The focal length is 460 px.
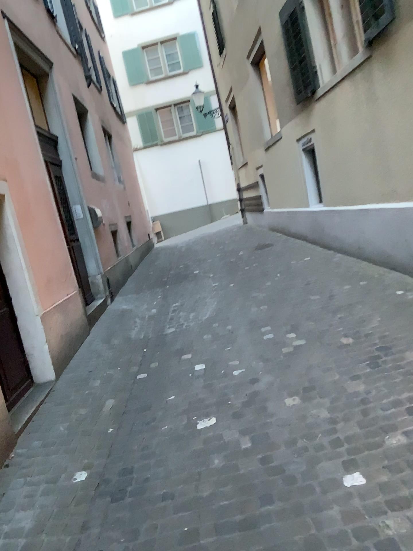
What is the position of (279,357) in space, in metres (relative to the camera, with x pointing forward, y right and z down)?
(3.55, 0.58, 0.68)

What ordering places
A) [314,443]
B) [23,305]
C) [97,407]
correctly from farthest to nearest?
[23,305], [97,407], [314,443]

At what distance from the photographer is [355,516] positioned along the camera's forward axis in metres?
1.85

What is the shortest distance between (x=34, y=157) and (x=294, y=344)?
10.3ft

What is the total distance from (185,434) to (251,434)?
1.40 ft

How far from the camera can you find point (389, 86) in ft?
14.9

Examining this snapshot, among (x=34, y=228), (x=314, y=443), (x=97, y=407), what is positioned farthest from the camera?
(x=34, y=228)

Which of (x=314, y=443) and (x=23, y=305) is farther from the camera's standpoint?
(x=23, y=305)

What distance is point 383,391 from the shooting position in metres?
2.68

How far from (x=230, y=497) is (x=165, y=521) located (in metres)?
0.31

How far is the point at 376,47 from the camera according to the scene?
4.62m

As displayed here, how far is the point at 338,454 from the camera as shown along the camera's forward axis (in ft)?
7.38

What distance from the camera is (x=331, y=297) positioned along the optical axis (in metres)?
4.70

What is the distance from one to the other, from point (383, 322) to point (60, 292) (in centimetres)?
303

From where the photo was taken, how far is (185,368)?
381 centimetres

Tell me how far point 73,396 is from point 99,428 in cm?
67

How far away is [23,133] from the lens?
4.37m

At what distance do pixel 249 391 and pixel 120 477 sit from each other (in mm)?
1036

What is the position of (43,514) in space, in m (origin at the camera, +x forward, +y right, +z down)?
(2.28, -0.81, 1.22)

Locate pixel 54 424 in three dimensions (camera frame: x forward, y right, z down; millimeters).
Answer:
(3189, -1059, 1078)

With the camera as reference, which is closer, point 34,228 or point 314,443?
point 314,443

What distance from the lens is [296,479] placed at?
2.14 metres
